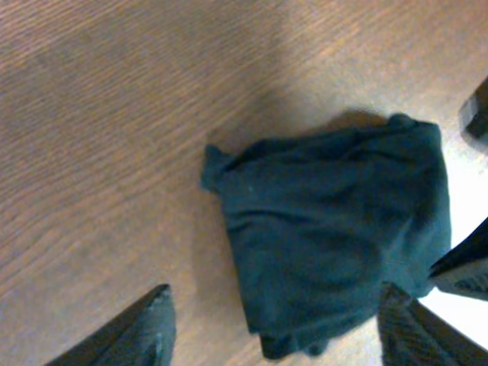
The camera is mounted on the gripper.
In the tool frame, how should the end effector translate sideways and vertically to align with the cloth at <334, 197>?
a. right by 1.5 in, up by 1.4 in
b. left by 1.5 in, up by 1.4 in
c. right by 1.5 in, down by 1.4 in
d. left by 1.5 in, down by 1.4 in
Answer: c
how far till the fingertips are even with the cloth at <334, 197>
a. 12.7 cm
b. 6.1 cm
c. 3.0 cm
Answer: a
